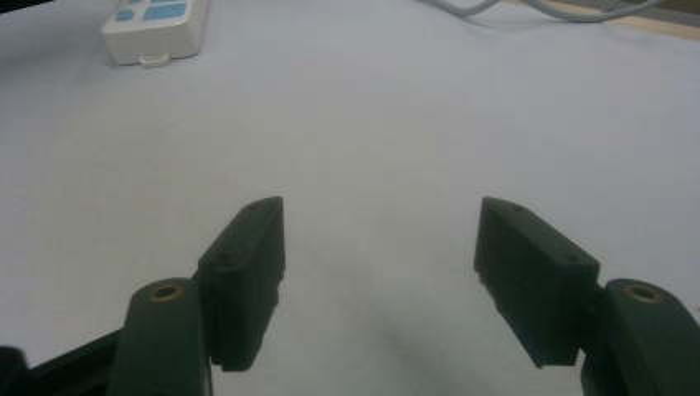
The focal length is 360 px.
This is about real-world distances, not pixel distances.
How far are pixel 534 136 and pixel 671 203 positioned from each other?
0.08 metres

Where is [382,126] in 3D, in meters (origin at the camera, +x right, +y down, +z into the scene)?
(0.022, -0.048, 0.237)

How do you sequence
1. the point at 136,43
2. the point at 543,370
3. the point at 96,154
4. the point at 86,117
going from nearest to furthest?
1. the point at 543,370
2. the point at 96,154
3. the point at 86,117
4. the point at 136,43

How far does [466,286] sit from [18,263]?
0.714 ft

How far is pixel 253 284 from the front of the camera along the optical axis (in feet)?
0.24

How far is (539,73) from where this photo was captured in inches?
10.77

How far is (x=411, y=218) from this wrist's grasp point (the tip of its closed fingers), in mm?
79

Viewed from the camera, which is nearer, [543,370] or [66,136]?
[543,370]

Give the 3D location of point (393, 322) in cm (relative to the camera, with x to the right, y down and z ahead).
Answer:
(1.9, 5.2, 15.2)

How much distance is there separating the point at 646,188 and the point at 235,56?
305 mm

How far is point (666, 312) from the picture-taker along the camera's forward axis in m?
0.06

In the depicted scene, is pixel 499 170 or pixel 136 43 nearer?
pixel 499 170

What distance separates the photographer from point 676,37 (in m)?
0.31

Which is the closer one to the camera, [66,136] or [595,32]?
[66,136]

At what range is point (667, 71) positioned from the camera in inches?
10.64

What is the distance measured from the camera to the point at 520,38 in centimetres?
31.1

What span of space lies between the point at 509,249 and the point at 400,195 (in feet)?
0.37

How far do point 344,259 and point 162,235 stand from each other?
0.315ft

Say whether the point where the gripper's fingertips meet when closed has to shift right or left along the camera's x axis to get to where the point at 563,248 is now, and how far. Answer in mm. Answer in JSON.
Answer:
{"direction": "right", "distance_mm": 36}

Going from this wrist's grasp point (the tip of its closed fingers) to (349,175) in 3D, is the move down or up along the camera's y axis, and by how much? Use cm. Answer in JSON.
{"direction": "up", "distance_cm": 2.2}

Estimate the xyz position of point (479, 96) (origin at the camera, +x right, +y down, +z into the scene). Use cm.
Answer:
(9.4, -7.3, 25.6)

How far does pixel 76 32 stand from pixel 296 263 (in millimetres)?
357

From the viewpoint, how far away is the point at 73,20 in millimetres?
367

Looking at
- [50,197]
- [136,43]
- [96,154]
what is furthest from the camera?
[136,43]

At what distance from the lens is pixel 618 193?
0.19 m

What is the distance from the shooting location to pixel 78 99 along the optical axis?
0.889 ft

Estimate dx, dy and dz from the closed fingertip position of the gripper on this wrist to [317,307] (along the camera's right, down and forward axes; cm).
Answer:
(-2.2, 3.9, 4.5)
